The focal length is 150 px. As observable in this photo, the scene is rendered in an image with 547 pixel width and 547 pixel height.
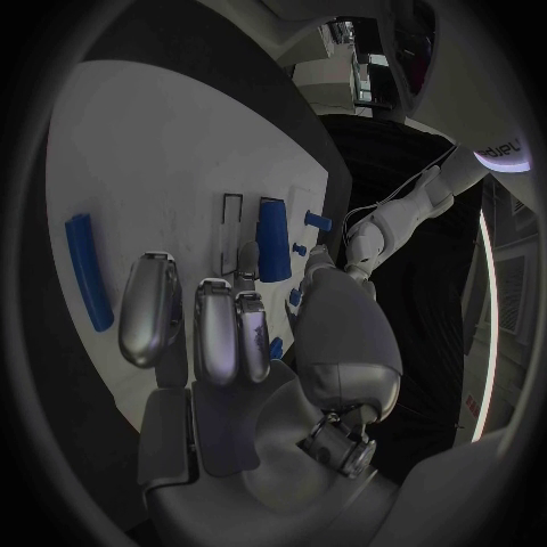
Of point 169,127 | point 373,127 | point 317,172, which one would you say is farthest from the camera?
point 373,127

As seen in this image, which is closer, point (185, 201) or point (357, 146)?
point (185, 201)

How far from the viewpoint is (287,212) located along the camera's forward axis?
0.202m

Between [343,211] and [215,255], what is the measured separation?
0.544m

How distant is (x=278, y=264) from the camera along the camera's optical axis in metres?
0.148

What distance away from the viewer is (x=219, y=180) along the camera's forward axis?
4.39 inches

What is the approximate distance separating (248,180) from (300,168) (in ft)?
0.344

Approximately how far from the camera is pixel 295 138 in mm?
175

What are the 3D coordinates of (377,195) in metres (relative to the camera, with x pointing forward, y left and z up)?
(1.039, -0.915, 0.521)

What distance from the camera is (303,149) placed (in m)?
0.196

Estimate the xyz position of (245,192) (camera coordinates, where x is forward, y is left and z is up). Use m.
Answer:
(0.136, 0.022, 0.061)

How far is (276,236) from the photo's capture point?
14.2 cm

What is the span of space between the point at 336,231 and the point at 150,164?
535mm

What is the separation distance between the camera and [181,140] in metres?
0.078

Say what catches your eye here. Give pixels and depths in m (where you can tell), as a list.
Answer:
- long blue bar (87,270)
- blue block (274,236): 0.141 m

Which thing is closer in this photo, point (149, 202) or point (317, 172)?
point (149, 202)

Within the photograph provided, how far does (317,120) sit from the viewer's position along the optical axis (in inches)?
8.31

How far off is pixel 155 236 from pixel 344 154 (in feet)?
4.784
